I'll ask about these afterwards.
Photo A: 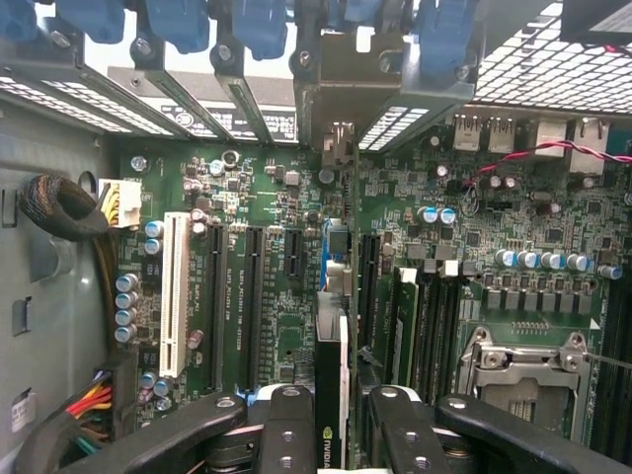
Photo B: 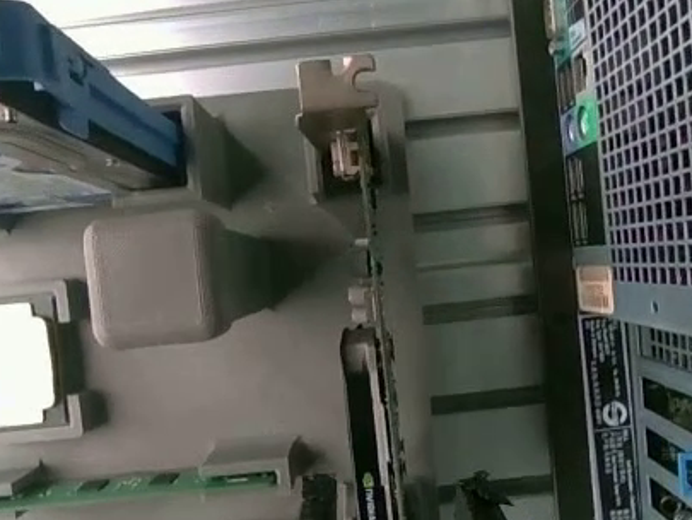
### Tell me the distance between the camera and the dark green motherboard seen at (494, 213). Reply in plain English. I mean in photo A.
I'd say 21.2cm.

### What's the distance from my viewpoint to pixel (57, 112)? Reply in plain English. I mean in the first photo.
15.1cm, roughly.

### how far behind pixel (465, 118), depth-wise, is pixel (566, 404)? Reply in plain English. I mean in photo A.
3.0cm farther.

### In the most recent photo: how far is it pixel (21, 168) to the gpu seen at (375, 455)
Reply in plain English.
Roughly 13.6cm.

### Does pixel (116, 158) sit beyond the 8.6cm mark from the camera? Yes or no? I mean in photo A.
Yes.

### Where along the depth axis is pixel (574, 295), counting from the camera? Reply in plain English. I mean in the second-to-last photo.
Somewhere near 21.6cm.

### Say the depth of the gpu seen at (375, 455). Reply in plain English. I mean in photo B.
Looks like 21.1cm.

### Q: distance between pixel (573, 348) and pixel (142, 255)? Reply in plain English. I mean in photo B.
Looks like 19.1cm.

